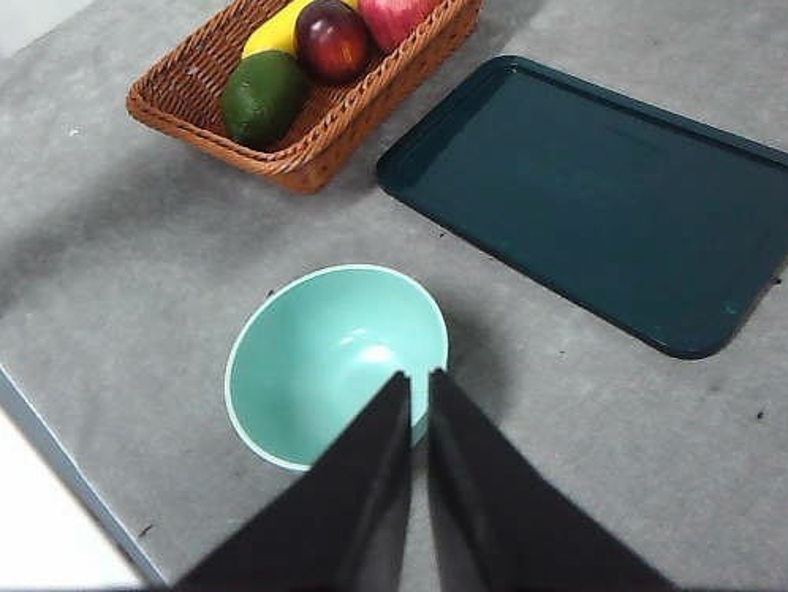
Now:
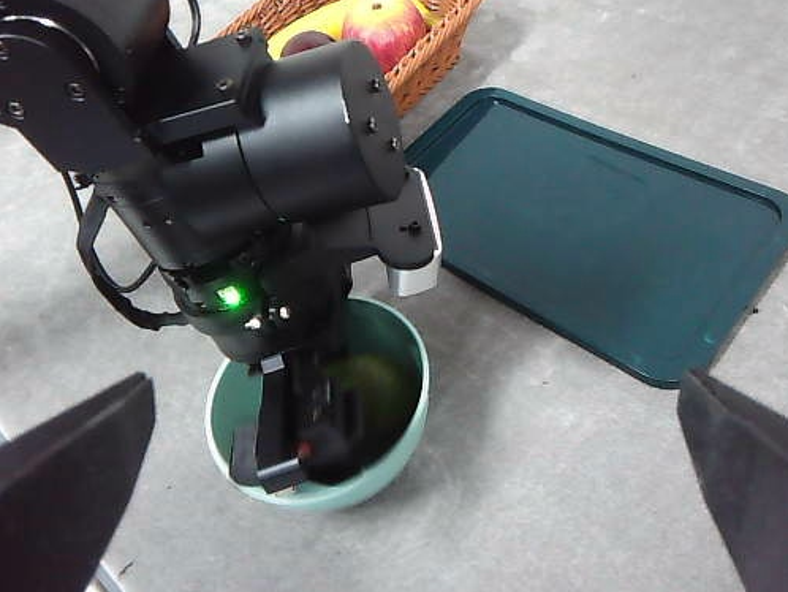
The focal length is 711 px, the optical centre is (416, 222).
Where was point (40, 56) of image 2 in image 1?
moved
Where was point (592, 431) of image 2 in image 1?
[610, 400]
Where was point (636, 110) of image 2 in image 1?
[658, 77]
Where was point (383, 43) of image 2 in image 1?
[400, 10]
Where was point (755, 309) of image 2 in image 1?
[778, 279]
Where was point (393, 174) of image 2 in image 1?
moved
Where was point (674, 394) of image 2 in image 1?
[694, 365]
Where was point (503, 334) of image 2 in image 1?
[521, 304]
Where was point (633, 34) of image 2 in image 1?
[656, 0]
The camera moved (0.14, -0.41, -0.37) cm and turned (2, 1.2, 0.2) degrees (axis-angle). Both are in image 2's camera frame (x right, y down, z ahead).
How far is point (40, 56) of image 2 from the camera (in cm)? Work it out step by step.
Match in image 1: it moved, so can't triangulate
Estimated depth ≈ 21.5 cm
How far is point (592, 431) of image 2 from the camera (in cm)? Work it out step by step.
Match in image 1: (610, 400)
Lens distortion: small
Corrected for the turn = (610, 400) rotated by (-2, -1.2, -0.2) degrees = (596, 425)
Shift in y = 425 − 431 = -6 px, too small to triangulate
Estimated depth ≈ 38.7 cm
